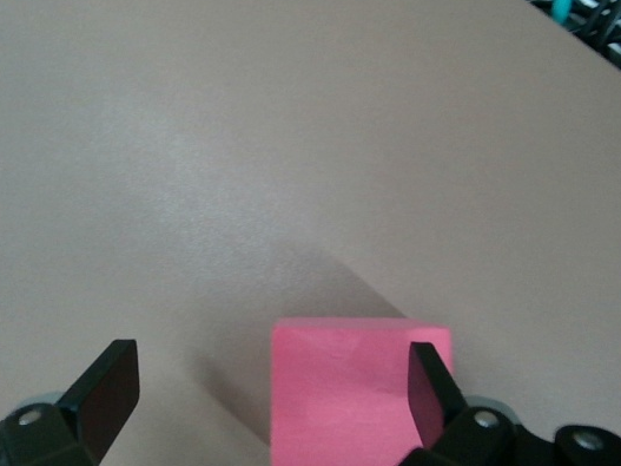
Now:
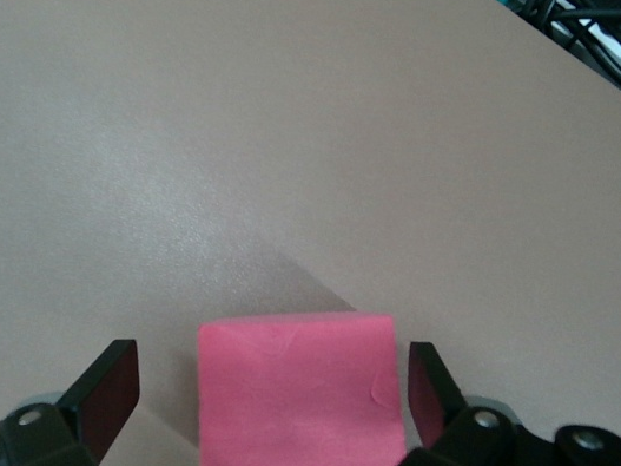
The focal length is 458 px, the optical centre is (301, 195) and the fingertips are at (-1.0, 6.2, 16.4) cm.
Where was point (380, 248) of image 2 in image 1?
[430, 259]
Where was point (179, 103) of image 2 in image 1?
[246, 114]
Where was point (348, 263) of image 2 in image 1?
[400, 272]
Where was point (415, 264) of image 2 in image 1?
[464, 276]
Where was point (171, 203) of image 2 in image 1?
[237, 209]
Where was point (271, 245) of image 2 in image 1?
[328, 253]
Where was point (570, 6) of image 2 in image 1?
out of view
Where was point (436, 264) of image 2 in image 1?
[484, 277]
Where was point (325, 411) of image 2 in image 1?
[384, 411]
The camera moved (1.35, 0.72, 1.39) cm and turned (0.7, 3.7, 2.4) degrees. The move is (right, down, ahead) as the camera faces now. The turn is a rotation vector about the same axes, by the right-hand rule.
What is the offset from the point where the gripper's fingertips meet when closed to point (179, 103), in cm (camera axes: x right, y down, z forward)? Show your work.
Same point in image 1: (246, 114)
Lens distortion: small
With the camera's turn undone = (246, 114) rotated by (-0.7, -3.7, -2.4) degrees = (213, 122)
Disparity in x = 213 - 179 = 34 px
Pixels from centre = 213 - 301 = -88 px
Depth = (focal length * move right - pixels from centre * move ahead) / disparity = (458 * 1.35 - (-88) * 1.39) / 34 = (618.3 - (-122.32)) / 34 = 740.62 / 34 = 21.8 cm
Right of the camera = (x - centre x) * depth / focal length = (179 - 301) * 21.8 / 458 = -5.8 cm
Down from the camera = (y - centre y) * depth / focal length = (103 - 195) * 21.8 / 458 = -4.4 cm
From the fingertips = (right, down, depth) - fingertips = (-5.8, -4.4, 21.8) - (-1.0, 6.2, 16.4) = (-4.8, -10.6, 5.4) cm
Would the fingertips close on that exact spot? no
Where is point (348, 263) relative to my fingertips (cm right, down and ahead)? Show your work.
Same point in image 1: (400, 272)
Lens distortion: small
With the camera's turn undone = (400, 272) rotated by (-0.7, -3.7, -2.4) degrees = (373, 273)
Disparity in x = 373 - 348 = 25 px
Pixels from centre = 373 - 301 = 72 px
Depth = (focal length * move right - pixels from centre * move ahead) / disparity = (458 * 1.35 - 72 * 1.39) / 25 = (618.3 - 100.08) / 25 = 518.22 / 25 = 20.7 cm
Right of the camera = (x - centre x) * depth / focal length = (348 - 301) * 20.7 / 458 = 2.1 cm
Down from the camera = (y - centre y) * depth / focal length = (263 - 195) * 20.7 / 458 = 3.1 cm
From the fingertips = (right, down, depth) - fingertips = (2.1, 3.1, 20.7) - (-1.0, 6.2, 16.4) = (3.1, -3.1, 4.3) cm
Would the fingertips close on that exact spot? no
